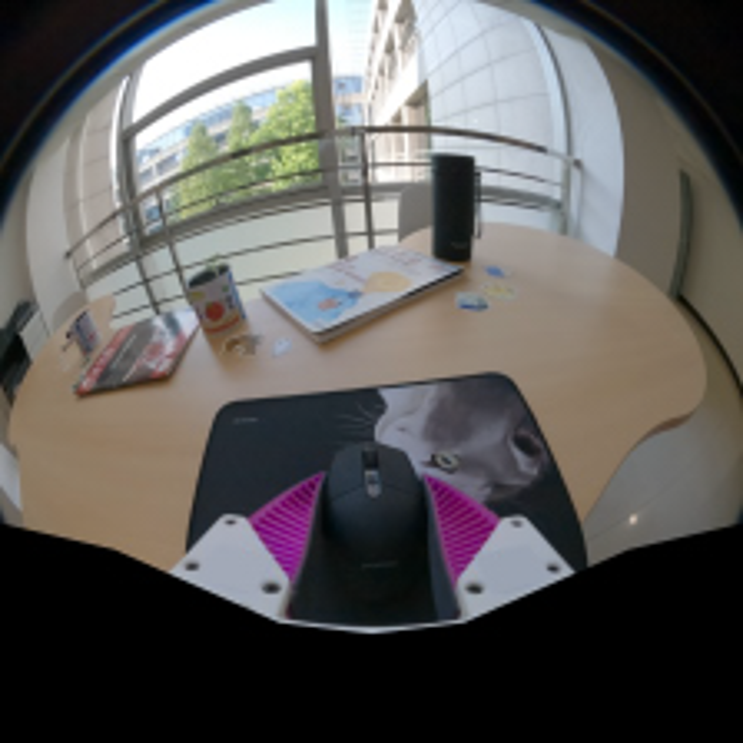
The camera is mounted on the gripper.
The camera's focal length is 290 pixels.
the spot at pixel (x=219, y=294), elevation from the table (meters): 0.062
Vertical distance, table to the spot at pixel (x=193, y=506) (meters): 0.000
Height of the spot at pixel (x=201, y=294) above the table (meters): 0.070
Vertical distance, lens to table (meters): 0.200
